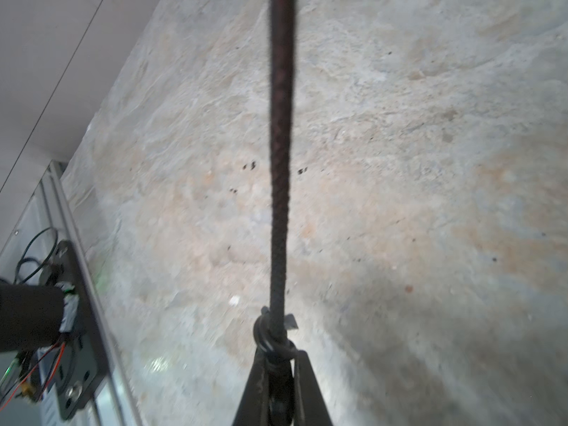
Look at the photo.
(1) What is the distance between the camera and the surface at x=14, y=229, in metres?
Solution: Its depth is about 0.458 metres.
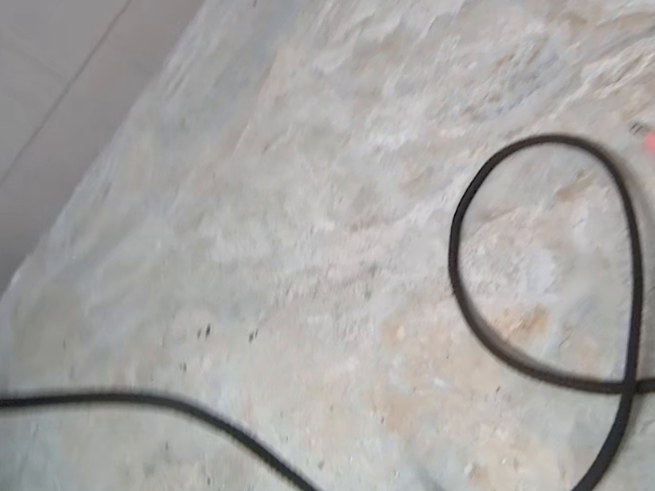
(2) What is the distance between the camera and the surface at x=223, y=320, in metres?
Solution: Its depth is about 0.381 metres.
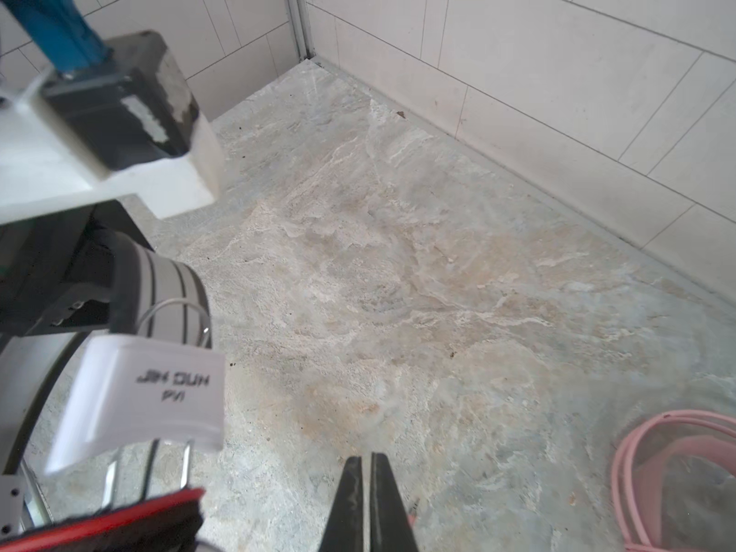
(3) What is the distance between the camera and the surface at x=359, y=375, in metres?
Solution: Its depth is about 0.374 metres.
